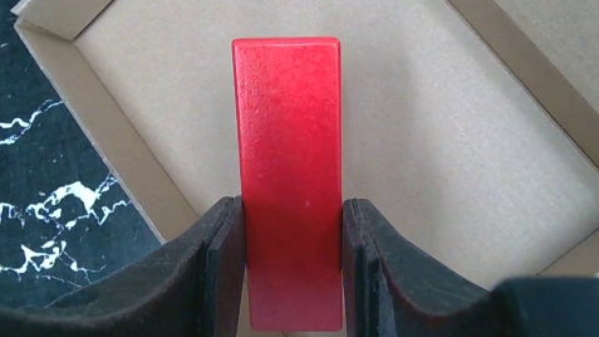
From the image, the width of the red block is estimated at 2.7 centimetres.
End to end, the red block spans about 8.5 centimetres.
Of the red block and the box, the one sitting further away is the box.
